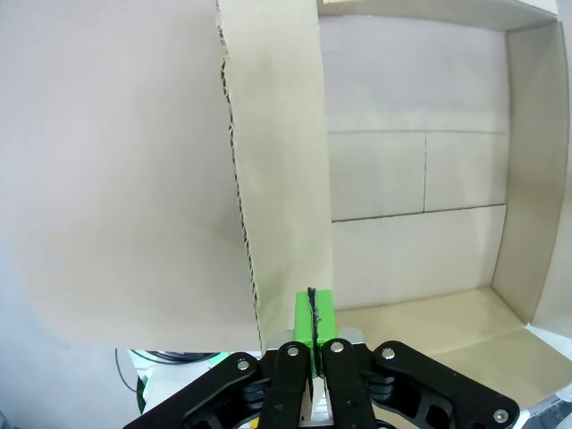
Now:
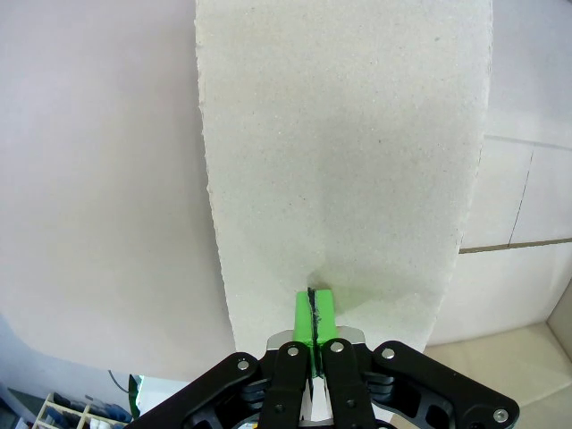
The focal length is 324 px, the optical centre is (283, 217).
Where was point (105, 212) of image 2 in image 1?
[131, 204]
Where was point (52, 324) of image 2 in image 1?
[78, 308]
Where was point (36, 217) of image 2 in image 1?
[76, 213]
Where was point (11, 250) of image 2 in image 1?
[51, 243]
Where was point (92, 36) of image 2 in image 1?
[123, 87]
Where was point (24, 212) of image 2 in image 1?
[67, 210]
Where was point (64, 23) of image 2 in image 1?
[104, 78]
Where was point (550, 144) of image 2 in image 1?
[441, 129]
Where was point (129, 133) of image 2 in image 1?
[148, 149]
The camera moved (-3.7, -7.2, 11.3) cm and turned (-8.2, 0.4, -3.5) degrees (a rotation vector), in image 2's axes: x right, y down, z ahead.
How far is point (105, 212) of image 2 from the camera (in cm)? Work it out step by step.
Same point in image 1: (131, 204)
Lens distortion: too large to triangulate
Estimated depth ≈ 23.5 cm
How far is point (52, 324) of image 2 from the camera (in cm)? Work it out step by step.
Same point in image 1: (78, 308)
Lens distortion: too large to triangulate
Estimated depth ≈ 30.9 cm
